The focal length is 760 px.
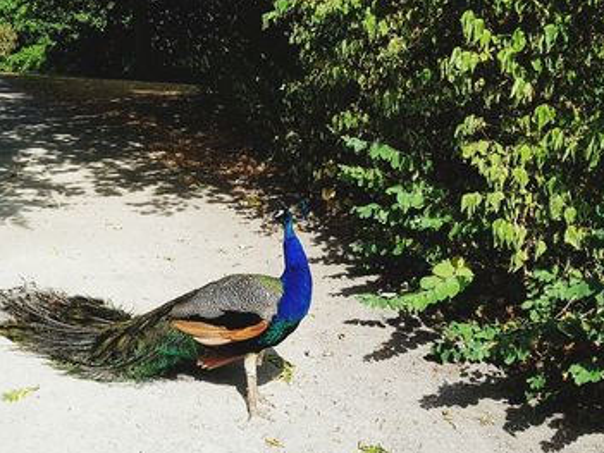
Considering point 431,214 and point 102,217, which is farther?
point 102,217

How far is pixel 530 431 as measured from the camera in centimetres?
528

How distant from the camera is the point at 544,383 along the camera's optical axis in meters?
5.42

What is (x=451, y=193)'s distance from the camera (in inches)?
264

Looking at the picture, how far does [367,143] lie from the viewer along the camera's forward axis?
720 cm

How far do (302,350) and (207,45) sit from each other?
10520 millimetres

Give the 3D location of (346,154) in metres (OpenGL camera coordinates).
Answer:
(0.51, 0.84, -9.00)

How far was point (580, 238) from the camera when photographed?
18.3 ft

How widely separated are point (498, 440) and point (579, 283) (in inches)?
45.3

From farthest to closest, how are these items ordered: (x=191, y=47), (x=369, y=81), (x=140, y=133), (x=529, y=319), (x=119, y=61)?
1. (x=119, y=61)
2. (x=191, y=47)
3. (x=140, y=133)
4. (x=369, y=81)
5. (x=529, y=319)

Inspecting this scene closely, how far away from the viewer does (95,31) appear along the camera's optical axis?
24703 mm

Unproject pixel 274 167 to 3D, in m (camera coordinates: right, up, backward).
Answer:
(-0.42, 0.89, -11.58)

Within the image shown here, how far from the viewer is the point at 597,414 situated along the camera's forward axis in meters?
5.39

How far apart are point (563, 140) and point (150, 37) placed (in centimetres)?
1682

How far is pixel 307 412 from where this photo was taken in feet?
17.5

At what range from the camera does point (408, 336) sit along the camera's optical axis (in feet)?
21.6

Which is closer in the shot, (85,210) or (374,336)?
(374,336)

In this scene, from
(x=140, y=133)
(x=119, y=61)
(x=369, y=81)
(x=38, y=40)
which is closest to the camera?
(x=369, y=81)

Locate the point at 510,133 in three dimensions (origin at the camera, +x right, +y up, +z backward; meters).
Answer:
(1.53, 0.69, -5.82)

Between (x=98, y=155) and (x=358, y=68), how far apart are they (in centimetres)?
589

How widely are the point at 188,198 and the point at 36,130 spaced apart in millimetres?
4941

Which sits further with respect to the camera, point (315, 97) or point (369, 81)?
point (315, 97)

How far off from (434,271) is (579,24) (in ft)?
6.65
